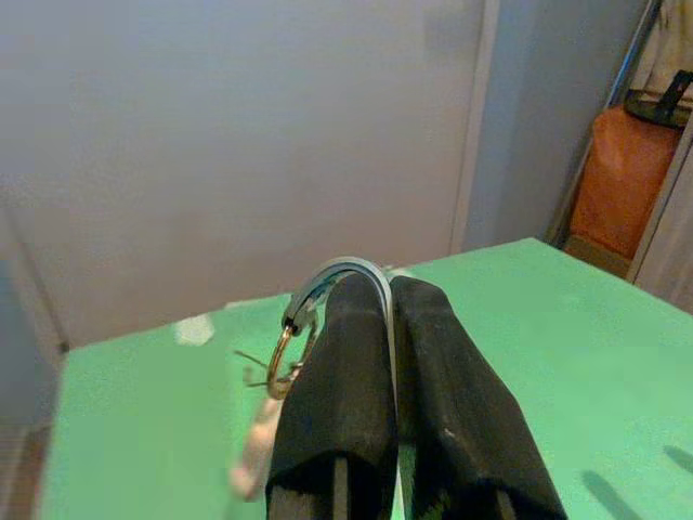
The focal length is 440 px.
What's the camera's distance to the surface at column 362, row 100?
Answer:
0.805 m
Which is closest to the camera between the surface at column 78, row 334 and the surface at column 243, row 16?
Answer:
the surface at column 243, row 16
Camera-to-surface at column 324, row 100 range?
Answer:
0.777 m
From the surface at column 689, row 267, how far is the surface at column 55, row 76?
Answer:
1.103 m
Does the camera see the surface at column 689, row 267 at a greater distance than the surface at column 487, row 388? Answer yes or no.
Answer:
yes
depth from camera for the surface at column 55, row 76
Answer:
0.610 m
